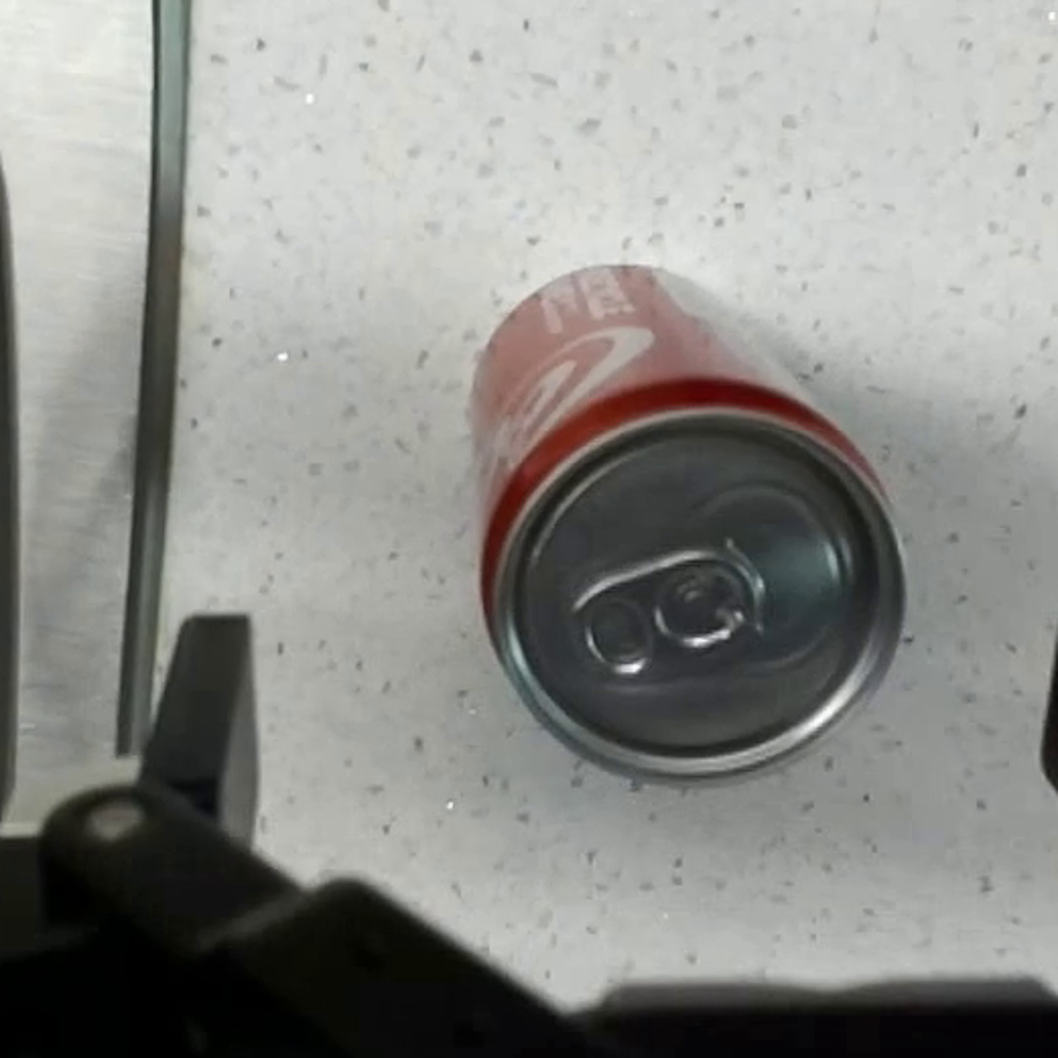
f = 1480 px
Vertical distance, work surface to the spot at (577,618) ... 10.3 cm
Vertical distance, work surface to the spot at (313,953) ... 20.8 cm
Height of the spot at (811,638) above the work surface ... 10.3 cm
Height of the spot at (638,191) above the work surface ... 0.0 cm
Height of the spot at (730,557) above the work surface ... 10.2 cm
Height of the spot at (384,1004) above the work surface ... 21.3 cm
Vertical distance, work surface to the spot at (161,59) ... 0.0 cm
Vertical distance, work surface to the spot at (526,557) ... 10.4 cm
